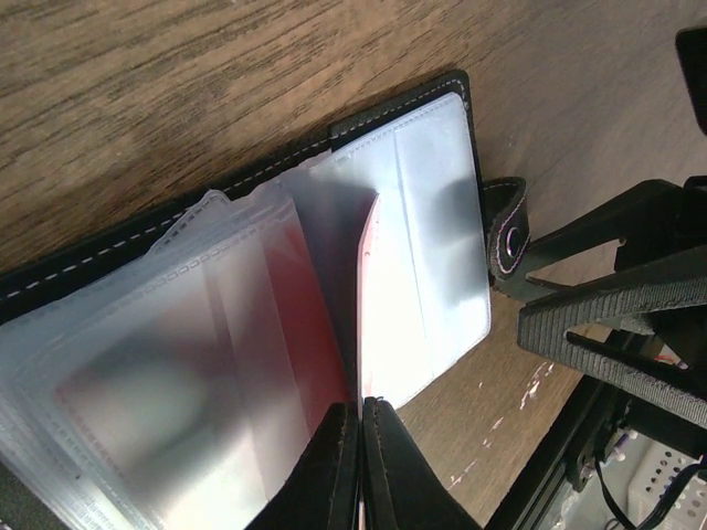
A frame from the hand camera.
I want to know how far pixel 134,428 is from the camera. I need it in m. It's about 0.078 m away.
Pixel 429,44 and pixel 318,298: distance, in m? Just about 0.082 m.
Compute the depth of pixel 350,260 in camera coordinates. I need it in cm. 11.6 cm from the camera.
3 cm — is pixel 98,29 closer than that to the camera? No
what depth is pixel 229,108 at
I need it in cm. Somewhere near 9.2 cm.
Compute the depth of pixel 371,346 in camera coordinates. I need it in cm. 13.1 cm, roughly.
